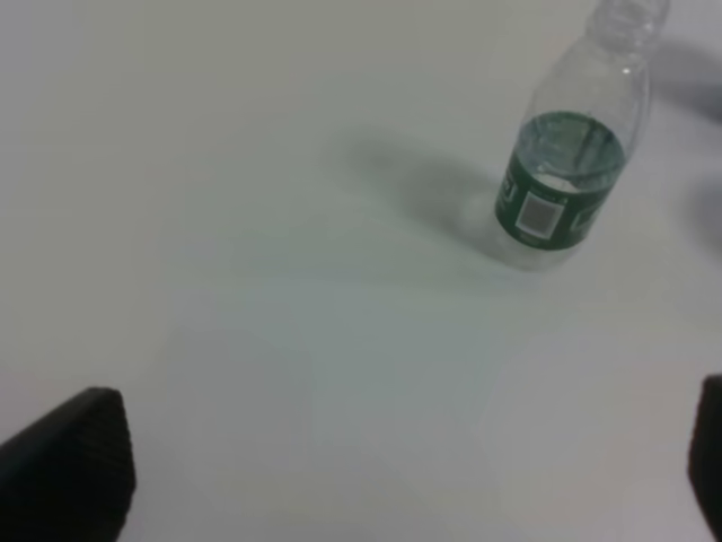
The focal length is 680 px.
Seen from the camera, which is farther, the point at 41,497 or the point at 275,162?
the point at 275,162

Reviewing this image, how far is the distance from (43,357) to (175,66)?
0.248 meters

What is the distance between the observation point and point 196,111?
49.8cm

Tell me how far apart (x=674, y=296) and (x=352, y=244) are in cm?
20.3

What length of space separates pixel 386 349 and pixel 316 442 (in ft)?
0.226

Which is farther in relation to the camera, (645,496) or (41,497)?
(645,496)

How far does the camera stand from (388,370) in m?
0.393

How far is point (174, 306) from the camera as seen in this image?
411 millimetres

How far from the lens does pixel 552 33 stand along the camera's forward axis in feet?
1.855

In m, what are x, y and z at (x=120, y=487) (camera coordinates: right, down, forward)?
(-0.044, 0.037, 0.122)

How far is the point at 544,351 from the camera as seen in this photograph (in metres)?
0.404

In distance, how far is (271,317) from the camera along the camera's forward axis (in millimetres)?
410

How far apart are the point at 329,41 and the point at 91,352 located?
1.003 ft

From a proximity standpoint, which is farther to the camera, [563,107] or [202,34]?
[202,34]

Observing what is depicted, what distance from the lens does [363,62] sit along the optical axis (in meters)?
0.535

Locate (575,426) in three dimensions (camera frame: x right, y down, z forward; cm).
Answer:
(11.5, 8.3, 37.9)

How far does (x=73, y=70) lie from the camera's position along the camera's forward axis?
51.4cm

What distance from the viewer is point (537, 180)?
1.239 ft

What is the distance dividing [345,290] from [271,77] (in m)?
0.196

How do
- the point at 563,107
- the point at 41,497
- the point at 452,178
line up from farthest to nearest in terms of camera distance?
1. the point at 452,178
2. the point at 563,107
3. the point at 41,497

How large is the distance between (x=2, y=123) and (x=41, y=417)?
23.0 cm

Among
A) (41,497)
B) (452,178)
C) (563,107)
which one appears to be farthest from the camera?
(452,178)

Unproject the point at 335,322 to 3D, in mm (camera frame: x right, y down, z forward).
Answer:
(-19, 28, 410)
